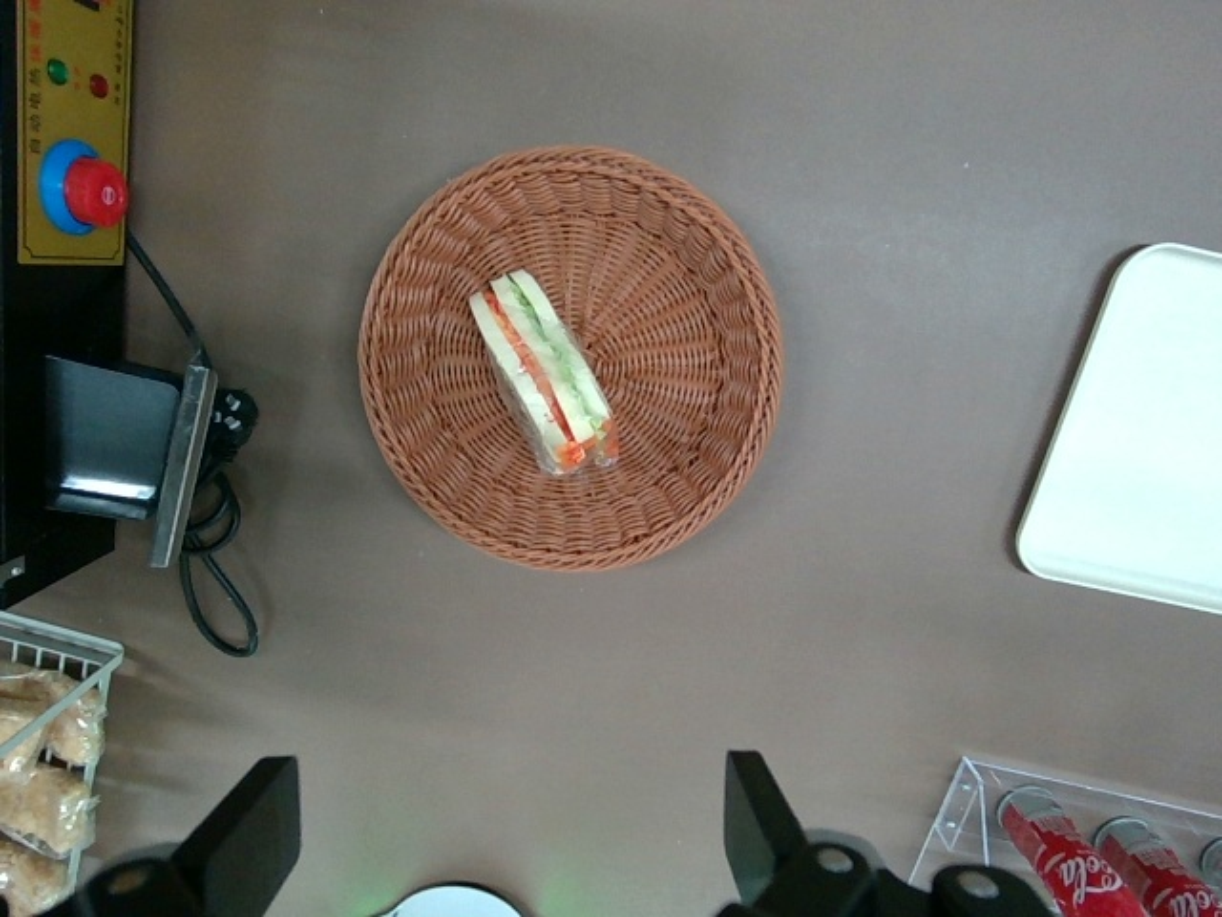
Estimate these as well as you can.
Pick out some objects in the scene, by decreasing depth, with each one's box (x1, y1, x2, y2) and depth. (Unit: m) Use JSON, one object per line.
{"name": "red soda can", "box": [1094, 818, 1222, 917], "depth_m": 0.631}
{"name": "plastic wrapped bread", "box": [0, 764, 97, 858], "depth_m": 0.628}
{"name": "white wire basket", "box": [0, 611, 124, 888], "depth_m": 0.617}
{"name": "plastic wrapped bread", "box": [0, 663, 105, 766], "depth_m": 0.612}
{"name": "white tray", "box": [1018, 245, 1222, 613], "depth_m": 0.583}
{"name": "red soda can", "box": [997, 787, 1146, 917], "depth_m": 0.568}
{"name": "round brown wicker basket", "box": [359, 147, 781, 569], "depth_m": 0.541}
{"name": "wrapped sandwich", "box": [470, 269, 619, 476], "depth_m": 0.462}
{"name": "black yellow control box", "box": [0, 0, 134, 608], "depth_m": 0.441}

